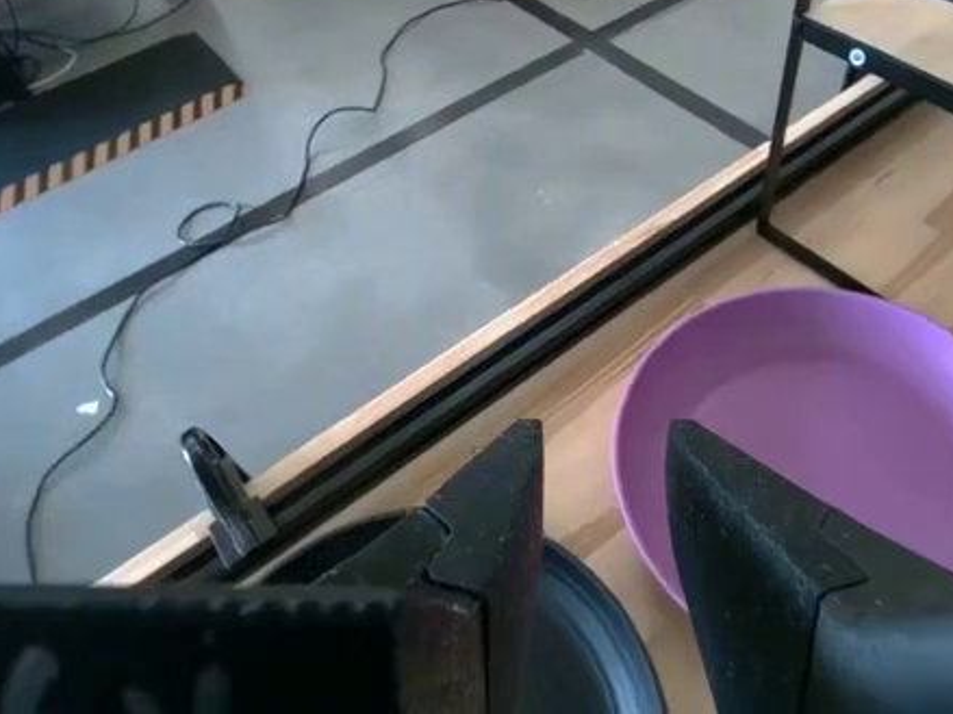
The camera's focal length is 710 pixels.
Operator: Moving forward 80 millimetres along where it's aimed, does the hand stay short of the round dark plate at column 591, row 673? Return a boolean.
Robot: true
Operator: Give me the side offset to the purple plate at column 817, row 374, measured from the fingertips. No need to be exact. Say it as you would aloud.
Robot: one hundred thirty millimetres to the right
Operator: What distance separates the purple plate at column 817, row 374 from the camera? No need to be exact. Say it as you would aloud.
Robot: three hundred seventy millimetres
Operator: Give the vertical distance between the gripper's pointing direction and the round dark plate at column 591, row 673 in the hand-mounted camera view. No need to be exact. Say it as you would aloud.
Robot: one hundred seventy-five millimetres down
